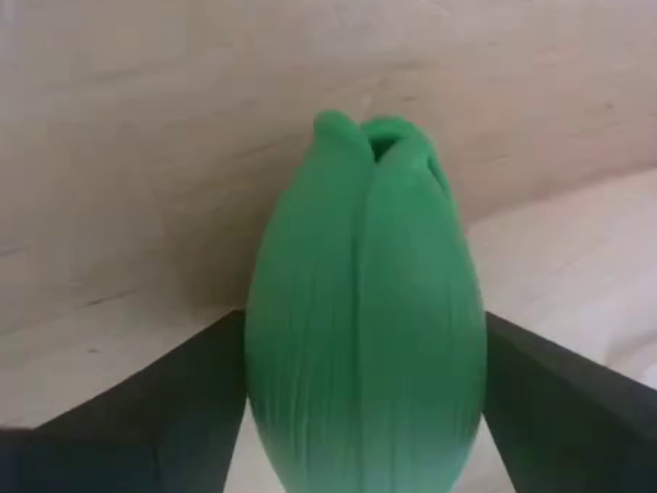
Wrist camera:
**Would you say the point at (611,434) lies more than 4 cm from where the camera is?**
yes

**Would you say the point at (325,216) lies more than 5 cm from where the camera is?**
yes

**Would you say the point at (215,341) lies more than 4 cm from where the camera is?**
yes

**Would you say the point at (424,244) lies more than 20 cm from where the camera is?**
no

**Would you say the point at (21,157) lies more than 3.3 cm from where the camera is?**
yes

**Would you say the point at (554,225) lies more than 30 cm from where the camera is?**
no

